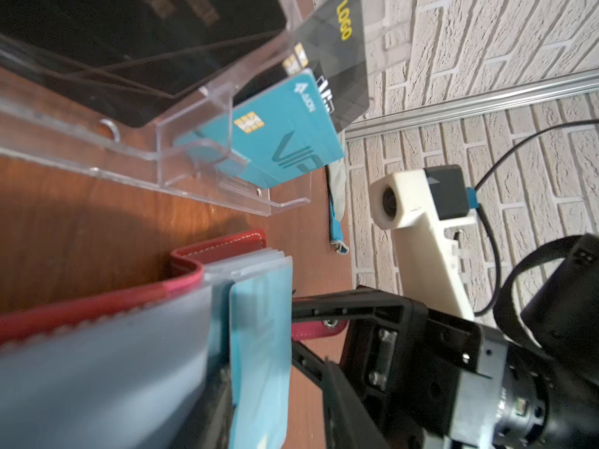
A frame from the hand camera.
**How much should the hand move in the plane normal to the approach direction to point right at the teal credit card at (284, 138)?**
0.1 in to the right, 2.7 in up

**What is the projected distance from the fingertips to the teal credit card at (284, 138) along the approach direction?**
about 2.1 in

